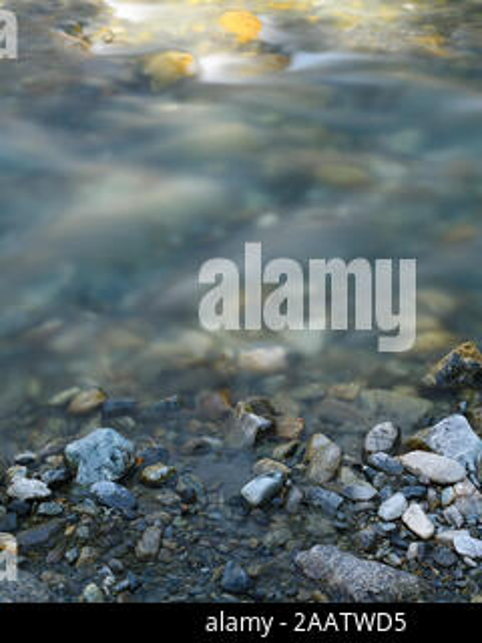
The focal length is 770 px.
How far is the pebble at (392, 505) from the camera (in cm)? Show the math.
Endpoints: (378, 516), (406, 497)
Actual span ≈ 12.8 cm
Span in pixels = sqrt((406 - 378)^2 + (516 - 497)^2) = 34 px
Depth = focal length * actual span / span in pixels = 770 * 12.8 / 34 = 289.9 cm
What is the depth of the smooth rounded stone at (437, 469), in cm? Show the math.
Endpoints: (400, 460), (466, 473)
Actual span ≈ 27.3 cm
Span in pixels = sqrt((466 - 400)^2 + (473 - 460)^2) = 67 px
Depth = focal length * actual span / span in pixels = 770 * 27.3 / 67 = 313.7 cm
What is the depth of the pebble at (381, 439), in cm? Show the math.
Endpoints: (364, 438), (399, 437)
Actual span ≈ 14.9 cm
Span in pixels = sqrt((399 - 364)^2 + (438 - 437)^2) = 35 px
Depth = focal length * actual span / span in pixels = 770 * 14.9 / 35 = 327.8 cm
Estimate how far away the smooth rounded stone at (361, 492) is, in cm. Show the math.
Endpoints: (342, 492), (377, 492)
Actual span ≈ 13.8 cm
Span in pixels = 377 - 342 = 35 px
Depth = focal length * actual span / span in pixels = 770 * 13.8 / 35 = 303.6 cm
